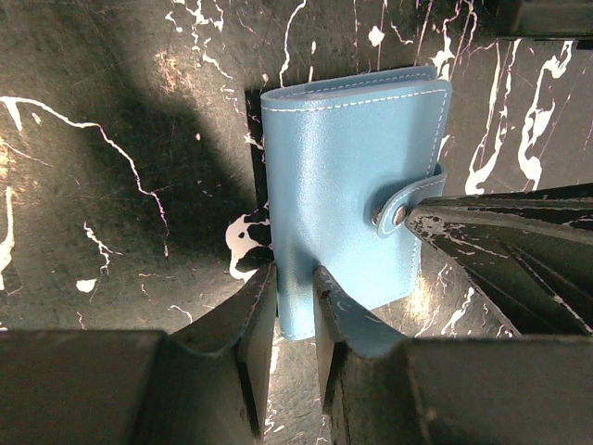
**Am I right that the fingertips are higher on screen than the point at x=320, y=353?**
yep

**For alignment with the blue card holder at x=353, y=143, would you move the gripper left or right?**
right

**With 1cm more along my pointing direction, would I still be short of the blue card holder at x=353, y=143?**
yep

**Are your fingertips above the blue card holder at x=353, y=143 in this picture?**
nope

